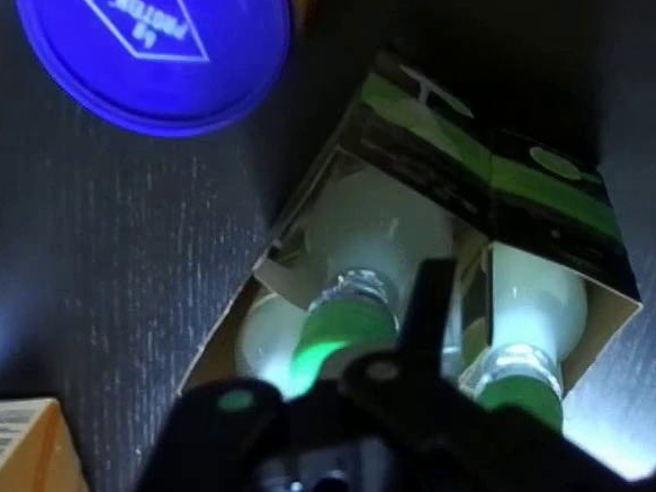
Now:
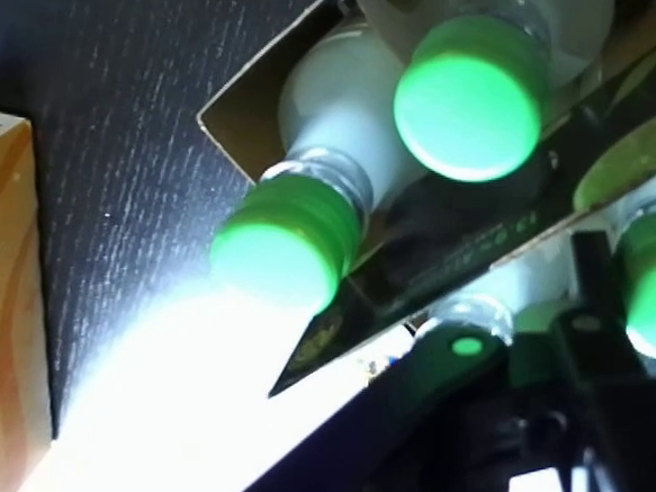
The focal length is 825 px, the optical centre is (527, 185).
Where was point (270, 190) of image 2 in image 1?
hidden
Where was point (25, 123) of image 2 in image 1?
[53, 402]
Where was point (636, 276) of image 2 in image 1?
hidden
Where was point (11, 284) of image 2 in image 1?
out of view
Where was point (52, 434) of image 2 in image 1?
out of view
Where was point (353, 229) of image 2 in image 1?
hidden
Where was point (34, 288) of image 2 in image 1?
out of view
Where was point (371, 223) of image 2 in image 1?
hidden
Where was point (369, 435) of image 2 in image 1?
on the gripper
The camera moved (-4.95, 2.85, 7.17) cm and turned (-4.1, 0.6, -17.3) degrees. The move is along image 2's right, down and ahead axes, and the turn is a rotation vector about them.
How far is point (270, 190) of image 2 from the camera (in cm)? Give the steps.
Match in image 1: hidden, so can't triangulate
Estimated depth ≈ 16.3 cm
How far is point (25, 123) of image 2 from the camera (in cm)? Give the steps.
Match in image 1: (53, 402)
Lens distortion: small
With the camera's turn undone = (53, 402) rotated by (4.1, -0.6, 17.3) degrees = (12, 192)
Disparity in y = 192 − 123 = 69 px
Pixels from centre = 192 − 185 = 7 px
Depth = (focal length × move down − pixels from centre × move ahead) ÷ disparity = (825 × 2.85 − 7 × 7.17) ÷ 69 = (2351.25 − 50.19) ÷ 69 = 2301.06 ÷ 69 = 33.3 cm
